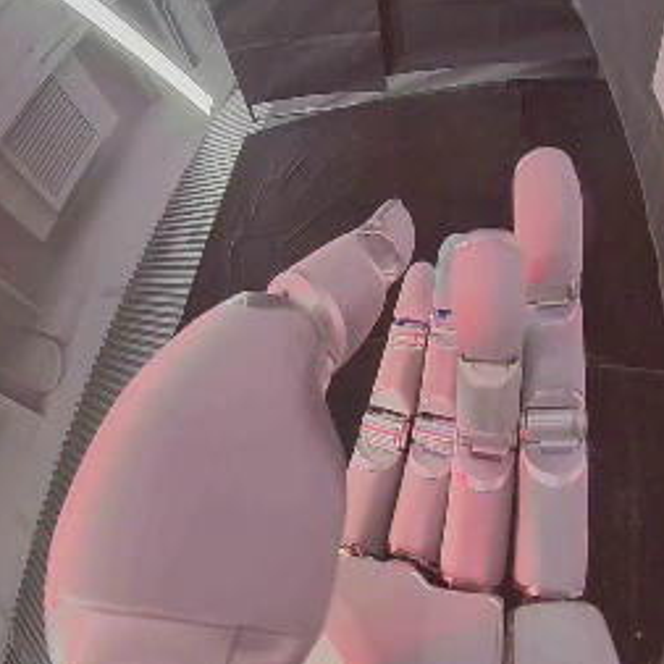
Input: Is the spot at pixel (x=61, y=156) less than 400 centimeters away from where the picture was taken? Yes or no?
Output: Yes
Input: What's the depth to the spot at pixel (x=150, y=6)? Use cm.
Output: About 194.3 centimeters.
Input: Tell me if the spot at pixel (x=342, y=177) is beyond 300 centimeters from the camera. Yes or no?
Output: No
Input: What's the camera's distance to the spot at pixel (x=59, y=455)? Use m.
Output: 1.138 meters.
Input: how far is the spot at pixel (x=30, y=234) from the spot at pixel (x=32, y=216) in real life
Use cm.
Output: Roughly 7.9 centimeters in a straight line.
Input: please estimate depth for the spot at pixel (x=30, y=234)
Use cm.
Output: Close to 141.6 centimeters.
